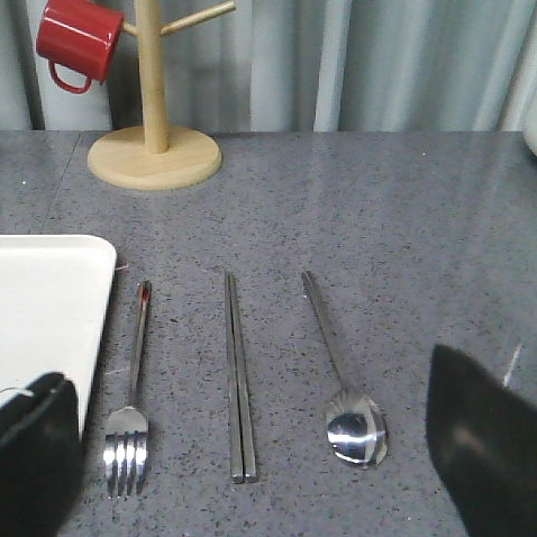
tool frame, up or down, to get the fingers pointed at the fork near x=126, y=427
The gripper should go down.
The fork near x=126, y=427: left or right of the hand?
Left, no doubt.
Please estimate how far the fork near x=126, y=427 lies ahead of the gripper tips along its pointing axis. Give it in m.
That'd be 0.179 m.
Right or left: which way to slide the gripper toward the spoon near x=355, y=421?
Easy: right.
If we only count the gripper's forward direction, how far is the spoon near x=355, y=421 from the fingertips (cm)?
18.7 cm or so.
